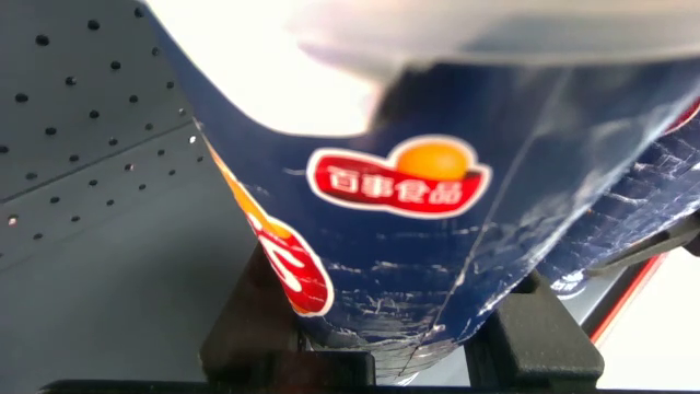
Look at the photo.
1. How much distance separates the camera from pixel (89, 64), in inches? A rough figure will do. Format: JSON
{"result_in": 9}
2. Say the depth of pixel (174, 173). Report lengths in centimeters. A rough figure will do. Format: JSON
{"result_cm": 30}
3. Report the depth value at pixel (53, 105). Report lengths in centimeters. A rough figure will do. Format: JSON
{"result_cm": 22}
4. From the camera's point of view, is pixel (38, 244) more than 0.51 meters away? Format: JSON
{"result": false}
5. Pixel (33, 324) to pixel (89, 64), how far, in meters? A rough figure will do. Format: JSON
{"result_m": 0.19}
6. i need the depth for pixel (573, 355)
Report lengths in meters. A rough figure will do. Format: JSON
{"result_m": 0.07}
